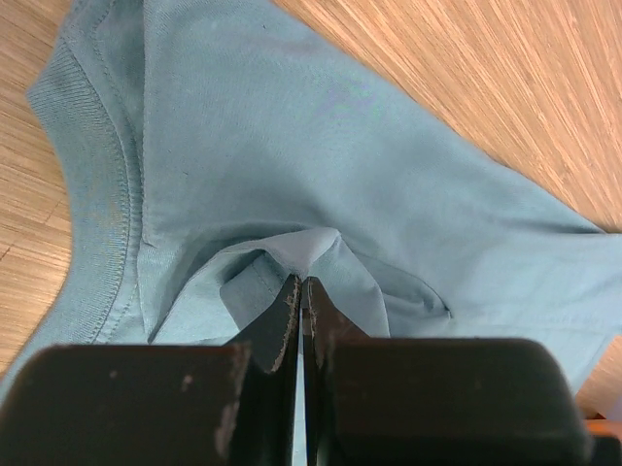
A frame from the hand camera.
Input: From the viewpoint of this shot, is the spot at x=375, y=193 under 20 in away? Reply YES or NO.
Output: YES
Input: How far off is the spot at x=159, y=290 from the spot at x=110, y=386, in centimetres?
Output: 15
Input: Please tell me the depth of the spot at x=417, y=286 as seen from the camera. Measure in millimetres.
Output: 263
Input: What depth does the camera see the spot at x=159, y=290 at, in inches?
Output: 7
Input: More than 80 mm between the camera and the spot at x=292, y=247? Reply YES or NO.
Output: YES
